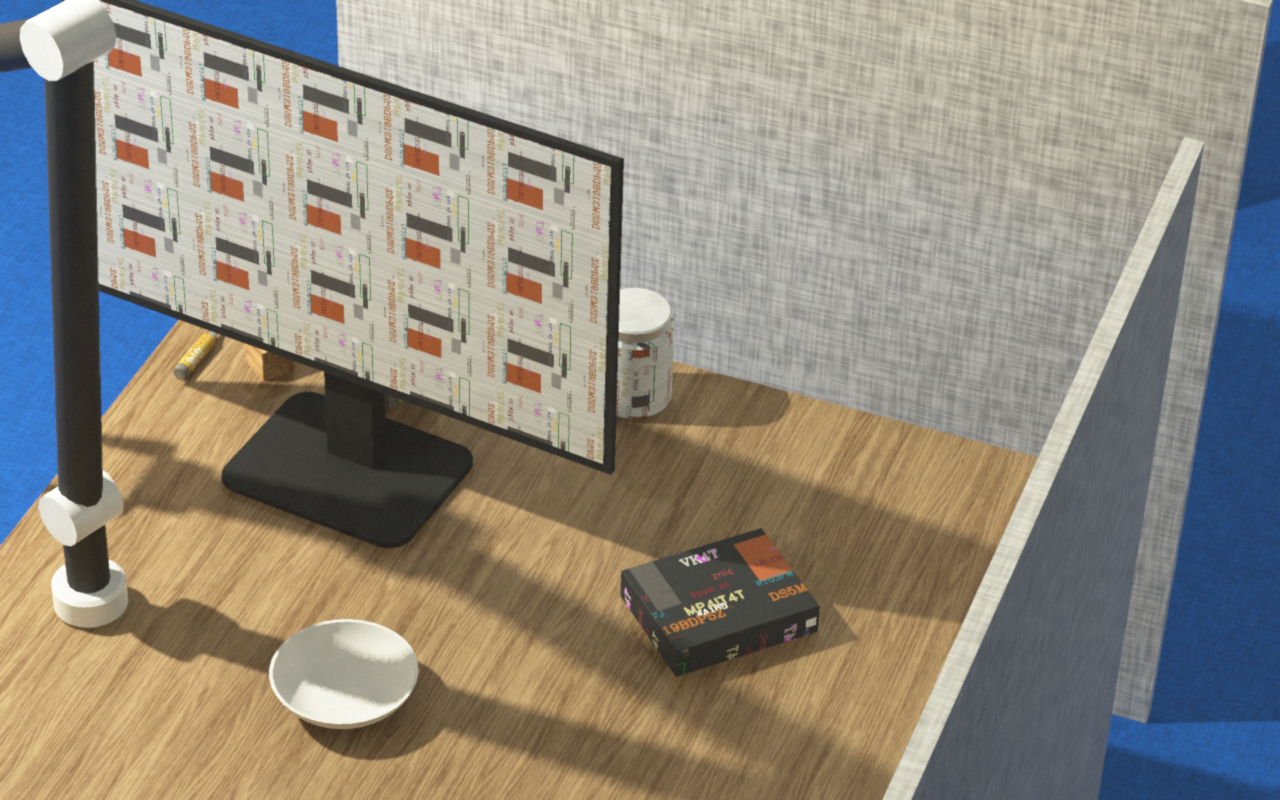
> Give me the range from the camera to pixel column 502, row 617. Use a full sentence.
Measured from the camera, pixel column 502, row 617 is 3.38 m away.
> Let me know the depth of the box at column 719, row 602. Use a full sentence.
The depth of the box at column 719, row 602 is 3.36 m.
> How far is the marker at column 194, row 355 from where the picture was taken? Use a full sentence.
The depth of the marker at column 194, row 355 is 3.65 m.
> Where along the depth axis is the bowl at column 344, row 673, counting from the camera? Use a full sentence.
The bowl at column 344, row 673 is at a depth of 3.31 m.
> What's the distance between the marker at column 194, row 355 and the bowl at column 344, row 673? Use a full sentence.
The distance from the marker at column 194, row 355 to the bowl at column 344, row 673 is 0.50 m.
